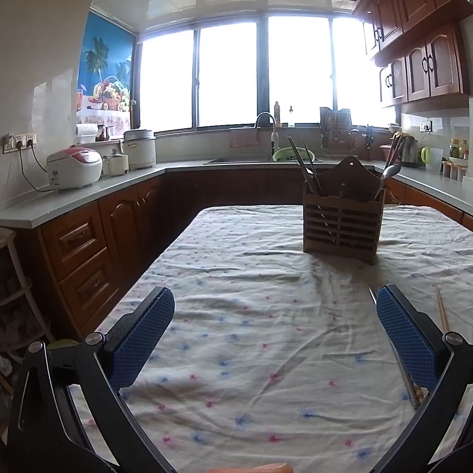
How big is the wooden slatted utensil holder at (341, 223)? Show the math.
True size ~ 19.0 cm
Edges: (335, 254), (349, 156)
Apparent size = sqrt((349 - 335)**2 + (254 - 156)**2) = 99 px
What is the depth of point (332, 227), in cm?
44.0
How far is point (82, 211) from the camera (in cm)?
80.3
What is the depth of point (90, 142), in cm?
137.2
